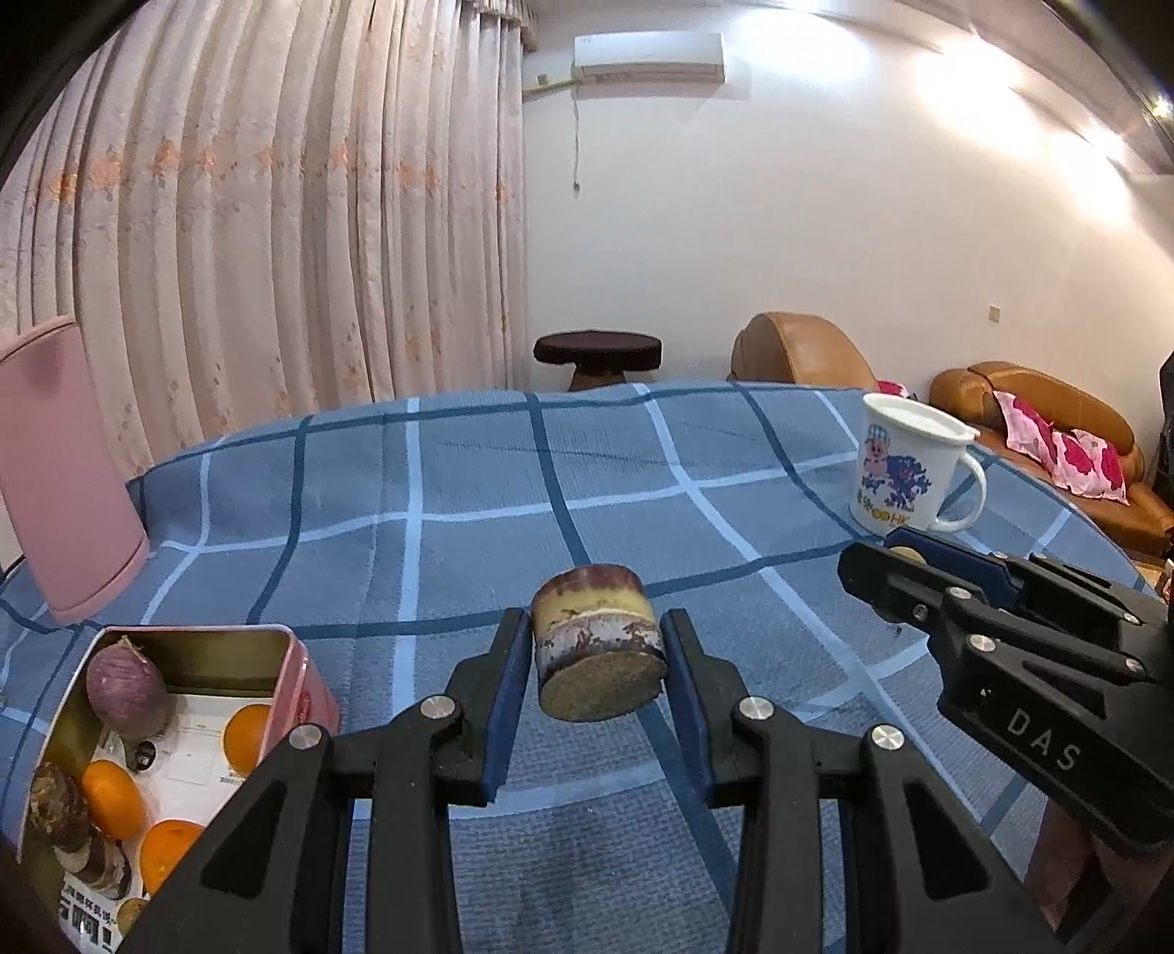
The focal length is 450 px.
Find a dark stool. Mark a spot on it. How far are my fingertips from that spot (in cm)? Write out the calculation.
Where the fingertips would meet: pixel (591, 623), depth ≈ 13.1 cm
Dark stool: pixel (596, 353), depth ≈ 194.6 cm
Ahead = object depth − fingertip depth = 194.6 − 13.1 = 181.5 cm
Right of the fingertips ≈ 2.2 cm
Down from the fingertips ≈ -71.8 cm
Total distance = √(ahead² + right² + down²) = √(181.5² + 2.2² + (-71.8)²) = 195.2 cm
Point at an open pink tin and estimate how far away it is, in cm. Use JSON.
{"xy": [294, 661], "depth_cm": 13.8}
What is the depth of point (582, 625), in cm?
10.3
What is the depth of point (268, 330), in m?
0.89
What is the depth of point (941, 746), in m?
0.14
